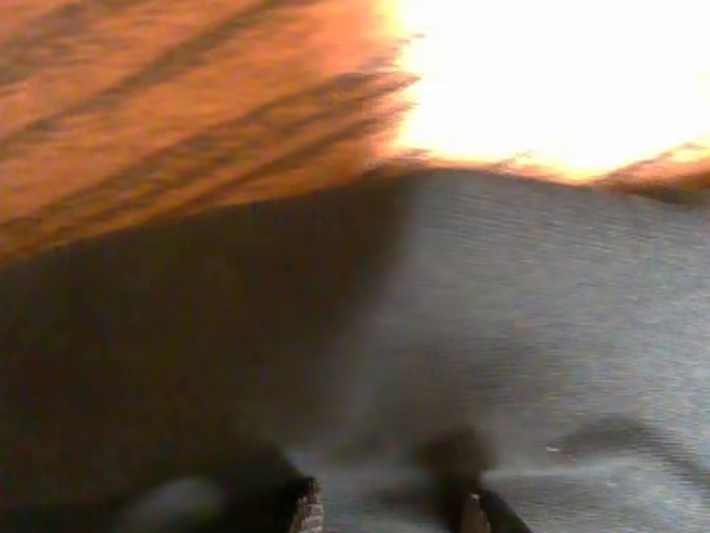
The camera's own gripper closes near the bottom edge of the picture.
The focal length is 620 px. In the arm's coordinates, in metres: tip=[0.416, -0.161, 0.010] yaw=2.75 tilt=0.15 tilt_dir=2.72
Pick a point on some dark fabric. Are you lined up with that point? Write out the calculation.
Dark fabric: at (709, 360)
Where the gripper would land: (386, 501)
Error right in the picture ~ 0.050 m
Error up in the picture ~ 0.022 m
Picture right, in the arm's axes = (cos(yaw), sin(yaw)) = (cos(2.75), sin(2.75)) = (-0.924, 0.382)
Picture up, in the arm's axes = (-sin(yaw), cos(yaw)) = (-0.382, -0.924)
Move = error right * picture right + error up * picture up = 0.050 * (-0.924, 0.382) + 0.022 * (-0.382, -0.924) = (-0.055, -0.001) m
Goal = tip + move = (0.416, -0.161) + (-0.055, -0.001) = (0.361, -0.162) m
Length of the move = sqrt((-0.055)**2 + (-0.001)**2) = 0.055 m
Lined up (within 0.02 m)? 0.055 >= 0.02, so no
